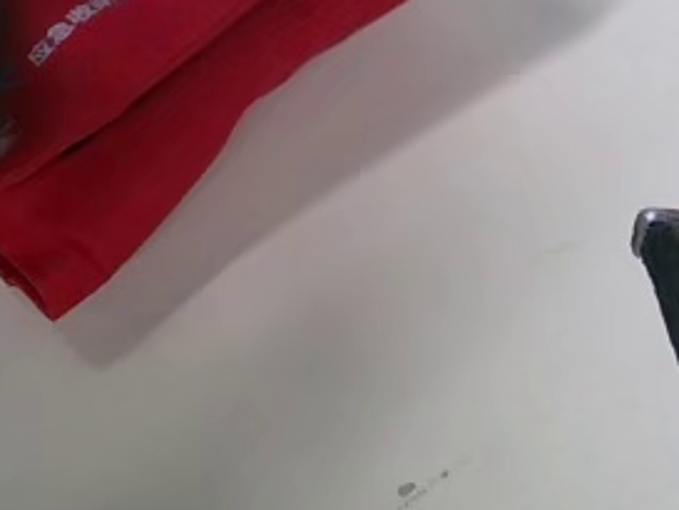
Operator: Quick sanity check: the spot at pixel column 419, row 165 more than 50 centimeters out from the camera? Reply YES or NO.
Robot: NO
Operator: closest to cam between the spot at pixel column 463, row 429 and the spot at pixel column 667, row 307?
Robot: the spot at pixel column 667, row 307
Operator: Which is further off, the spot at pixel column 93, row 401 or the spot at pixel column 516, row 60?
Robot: the spot at pixel column 516, row 60
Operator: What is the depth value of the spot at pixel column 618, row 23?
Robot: 31 centimeters
